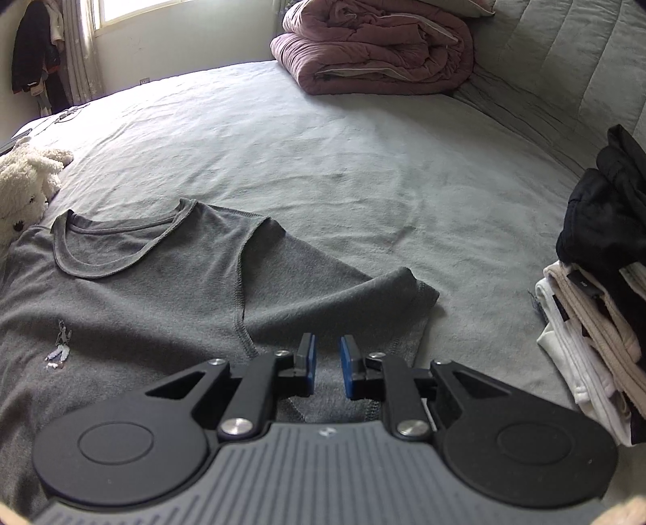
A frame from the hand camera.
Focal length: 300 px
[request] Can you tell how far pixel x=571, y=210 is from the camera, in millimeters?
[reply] Roughly 139 mm.
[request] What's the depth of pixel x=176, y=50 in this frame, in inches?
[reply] About 63.4 in.
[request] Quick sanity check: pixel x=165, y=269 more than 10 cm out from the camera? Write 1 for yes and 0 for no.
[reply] 1
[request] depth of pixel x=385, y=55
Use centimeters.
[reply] I'd say 63.3 cm.
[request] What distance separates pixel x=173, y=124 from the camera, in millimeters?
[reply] Roughly 544 mm.
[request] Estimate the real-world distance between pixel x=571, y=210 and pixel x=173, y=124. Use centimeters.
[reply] roughly 69.2 cm
